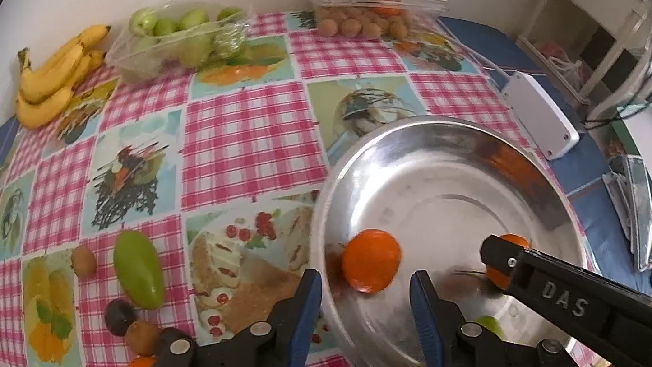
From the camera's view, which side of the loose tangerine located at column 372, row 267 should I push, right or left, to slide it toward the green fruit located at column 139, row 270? right
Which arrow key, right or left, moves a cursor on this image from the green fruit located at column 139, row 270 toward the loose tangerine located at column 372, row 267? right
